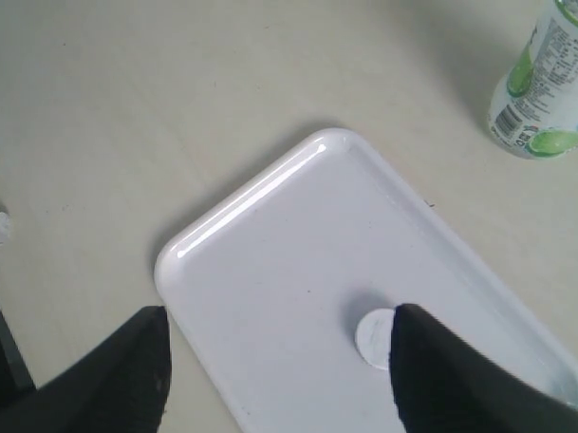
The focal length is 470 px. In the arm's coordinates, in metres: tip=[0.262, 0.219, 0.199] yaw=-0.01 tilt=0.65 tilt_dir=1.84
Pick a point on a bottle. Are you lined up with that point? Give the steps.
Bottle: at (534, 118)
Going straight down, the gripper lands at: (337, 338)
Error right in the picture ≈ 0.129 m
Error up in the picture ≈ 0.134 m
Picture right, in the arm's axes = (cos(yaw), sin(yaw)) = (cos(-0.01), sin(-0.01)) = (1.000, -0.010)
Picture up, in the arm's axes = (-sin(yaw), cos(yaw)) = (0.010, 1.000)
Move = error right × picture right + error up × picture up = 0.129 × (1.000, -0.010) + 0.134 × (0.010, 1.000) = (0.130, 0.133) m
Target = tip + move = (0.262, 0.219) + (0.130, 0.133) = (0.392, 0.352) m
Distance to move = √(0.130² + 0.133²) = 0.186 m
Lined up (within 0.02 m)? 0.186 ≥ 0.02, so no
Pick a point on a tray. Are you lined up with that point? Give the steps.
Tray: at (269, 284)
Going straight down, the gripper lands at: (337, 338)
Error right in the picture ≈ -0.050 m
Error up in the picture ≈ 0.038 m
Picture right, in the arm's axes = (cos(yaw), sin(yaw)) = (cos(-0.01), sin(-0.01)) = (1.000, -0.010)
Picture up, in the arm's axes = (-sin(yaw), cos(yaw)) = (0.010, 1.000)
Move = error right × picture right + error up × picture up = -0.050 × (1.000, -0.010) + 0.038 × (0.010, 1.000) = (-0.050, 0.038) m
Target = tip + move = (0.262, 0.219) + (-0.050, 0.038) = (0.212, 0.257) m
Distance to move = √((-0.050)² + 0.038²) = 0.063 m
Lined up (within 0.02 m)? 0.063 ≥ 0.02, so no
